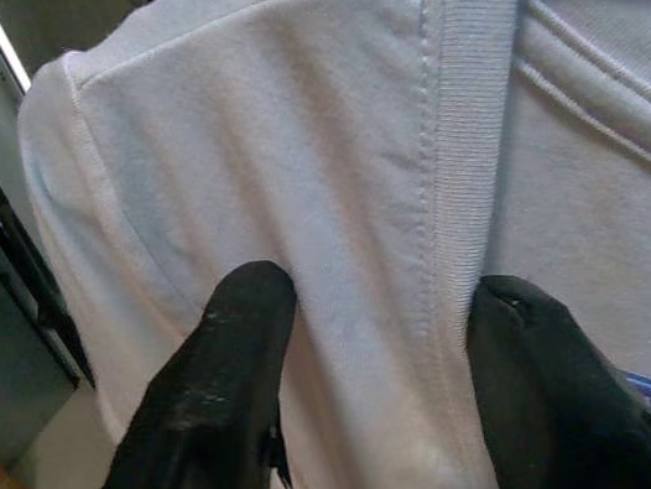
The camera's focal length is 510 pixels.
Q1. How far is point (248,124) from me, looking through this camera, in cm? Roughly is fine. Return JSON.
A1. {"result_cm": 10}

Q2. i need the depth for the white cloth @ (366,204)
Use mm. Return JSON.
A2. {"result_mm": 104}

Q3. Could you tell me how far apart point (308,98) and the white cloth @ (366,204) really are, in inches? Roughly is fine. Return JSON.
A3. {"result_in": 1}

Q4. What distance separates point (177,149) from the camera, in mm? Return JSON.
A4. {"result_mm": 111}

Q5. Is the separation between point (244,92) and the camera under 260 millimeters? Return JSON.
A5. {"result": true}

